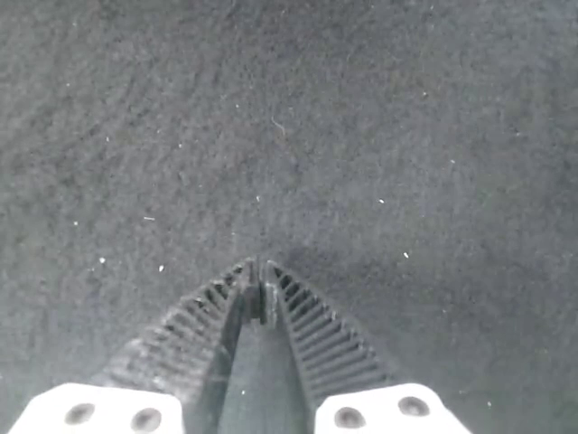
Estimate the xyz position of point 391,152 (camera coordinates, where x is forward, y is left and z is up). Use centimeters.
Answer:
(14.8, -3.9, 2.1)

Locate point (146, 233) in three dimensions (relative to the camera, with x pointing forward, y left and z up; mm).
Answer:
(145, 48, -8)

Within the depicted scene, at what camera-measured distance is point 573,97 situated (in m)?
0.151

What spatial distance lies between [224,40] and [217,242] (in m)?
0.073

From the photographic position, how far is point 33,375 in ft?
0.447

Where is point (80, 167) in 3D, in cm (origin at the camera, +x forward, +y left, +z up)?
(14.7, 7.2, 1.6)

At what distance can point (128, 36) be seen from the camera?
0.150 metres

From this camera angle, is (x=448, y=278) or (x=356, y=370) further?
(x=448, y=278)

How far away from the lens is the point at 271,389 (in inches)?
5.28

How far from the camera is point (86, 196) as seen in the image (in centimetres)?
14.6

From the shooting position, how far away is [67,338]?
0.137m

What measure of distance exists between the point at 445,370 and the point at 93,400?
0.116 metres

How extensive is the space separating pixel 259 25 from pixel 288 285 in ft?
0.311

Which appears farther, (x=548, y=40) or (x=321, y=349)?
(x=548, y=40)

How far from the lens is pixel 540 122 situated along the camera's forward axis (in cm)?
15.0

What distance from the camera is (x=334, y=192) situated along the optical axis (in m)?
0.147

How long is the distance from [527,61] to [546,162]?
0.125 feet

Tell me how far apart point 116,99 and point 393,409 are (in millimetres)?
133

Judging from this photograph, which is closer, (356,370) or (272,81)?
(356,370)

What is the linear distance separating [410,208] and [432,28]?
6.7cm

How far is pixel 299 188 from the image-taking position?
0.146m
